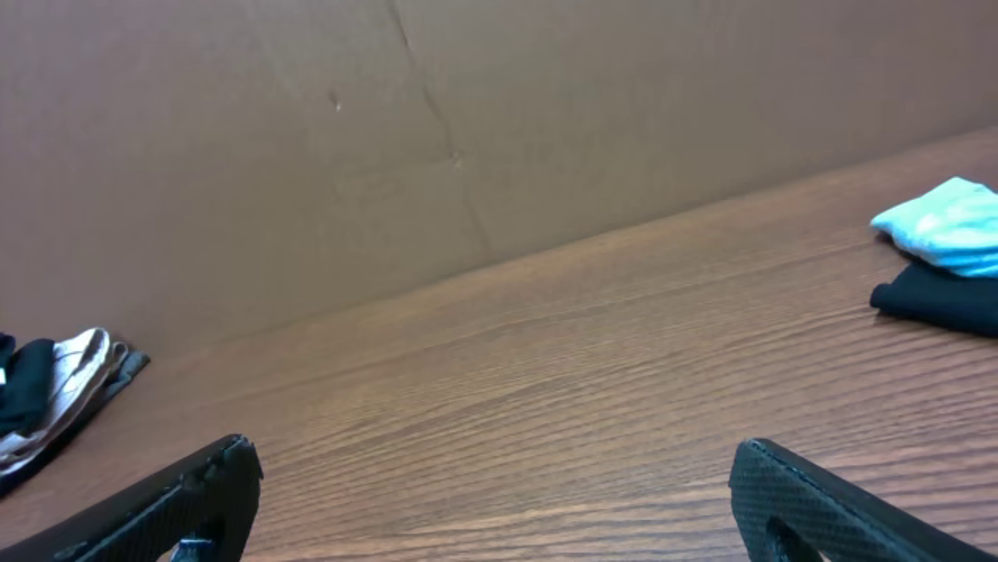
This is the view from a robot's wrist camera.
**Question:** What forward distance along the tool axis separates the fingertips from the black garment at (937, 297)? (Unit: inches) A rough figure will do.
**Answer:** roughly 9 inches

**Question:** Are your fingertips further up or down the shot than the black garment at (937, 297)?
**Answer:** down

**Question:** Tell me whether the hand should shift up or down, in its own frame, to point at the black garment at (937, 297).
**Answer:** down

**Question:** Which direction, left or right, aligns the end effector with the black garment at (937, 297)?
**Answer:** right

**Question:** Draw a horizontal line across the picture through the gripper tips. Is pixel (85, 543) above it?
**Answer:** no

